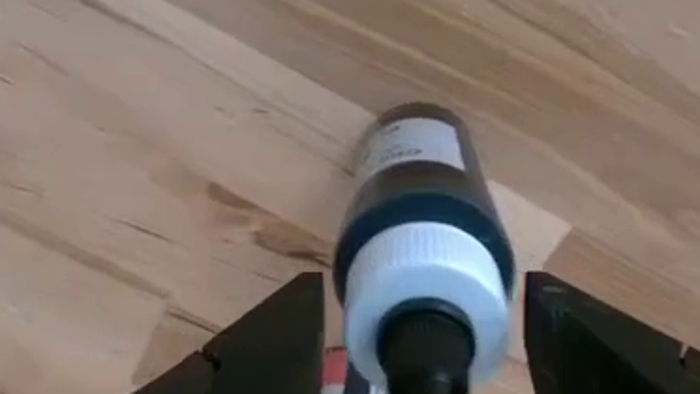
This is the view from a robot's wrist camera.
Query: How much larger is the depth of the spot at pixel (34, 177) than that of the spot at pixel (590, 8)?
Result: ~3.5 cm
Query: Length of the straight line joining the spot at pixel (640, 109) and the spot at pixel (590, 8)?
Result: ~3.4 cm
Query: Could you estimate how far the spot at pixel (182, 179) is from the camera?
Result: ~19.5 cm
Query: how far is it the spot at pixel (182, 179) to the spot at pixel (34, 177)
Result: ~4.9 cm
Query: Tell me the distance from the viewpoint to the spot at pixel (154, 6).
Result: ~17.6 cm
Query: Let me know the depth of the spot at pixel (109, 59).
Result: ~18.3 cm
